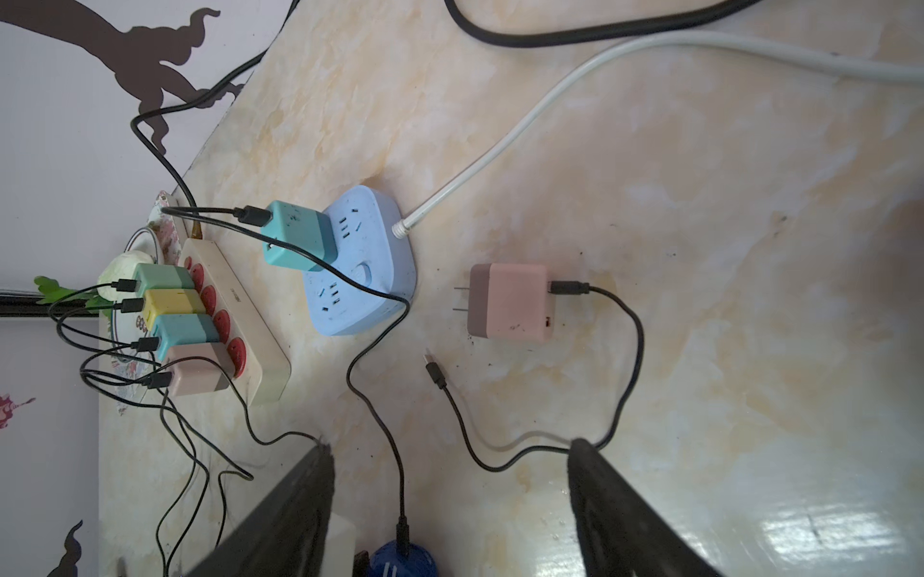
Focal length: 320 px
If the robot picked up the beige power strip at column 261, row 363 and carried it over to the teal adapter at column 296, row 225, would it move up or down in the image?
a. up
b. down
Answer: a
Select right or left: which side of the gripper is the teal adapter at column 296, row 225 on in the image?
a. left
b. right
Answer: a
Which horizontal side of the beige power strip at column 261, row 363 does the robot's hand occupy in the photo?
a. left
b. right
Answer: b
